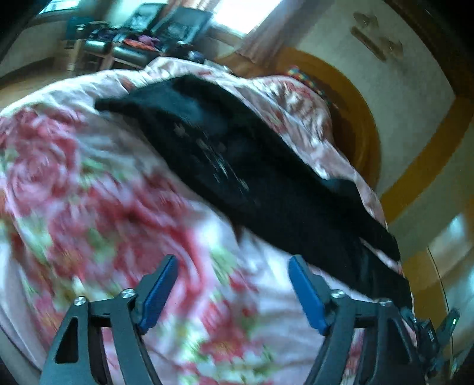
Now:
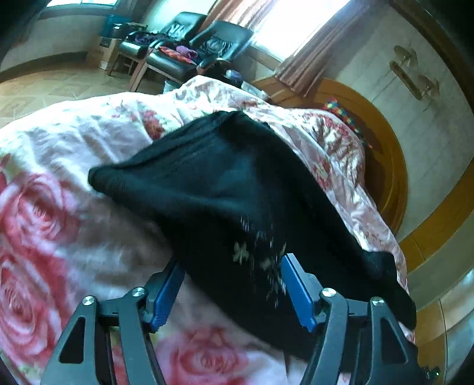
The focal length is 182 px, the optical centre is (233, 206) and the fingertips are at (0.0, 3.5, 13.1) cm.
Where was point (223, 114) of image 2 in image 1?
[177, 78]
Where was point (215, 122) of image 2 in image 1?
[171, 82]
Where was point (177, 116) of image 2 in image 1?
[144, 81]
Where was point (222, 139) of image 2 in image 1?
[175, 90]
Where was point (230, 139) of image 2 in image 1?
[180, 89]
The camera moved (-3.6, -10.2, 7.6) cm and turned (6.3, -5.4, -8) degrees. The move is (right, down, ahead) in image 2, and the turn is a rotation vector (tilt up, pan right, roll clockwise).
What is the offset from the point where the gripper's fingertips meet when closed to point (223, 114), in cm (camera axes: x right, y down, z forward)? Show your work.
Match in image 1: (177, 78)
Lens distortion: too large to triangulate
Depth: about 22.7 cm
Right of the camera: about -1.4 cm
Down from the camera: about -12.5 cm
From the fingertips = (right, down, depth) - fingertips = (-1.4, -12.5, 22.7) - (0.0, 3.5, 13.1) = (-1.4, -16.0, 9.6) cm
Between the fingers? no
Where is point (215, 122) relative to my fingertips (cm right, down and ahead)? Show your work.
Match in image 1: (171, 82)
Lens distortion: too large to triangulate
Depth: about 21.2 cm
Right of the camera: about -2.2 cm
Down from the camera: about -10.6 cm
From the fingertips = (right, down, depth) - fingertips = (-2.2, -10.6, 21.2) - (0.0, 3.5, 13.1) = (-2.2, -14.1, 8.1) cm
Between the fingers? no
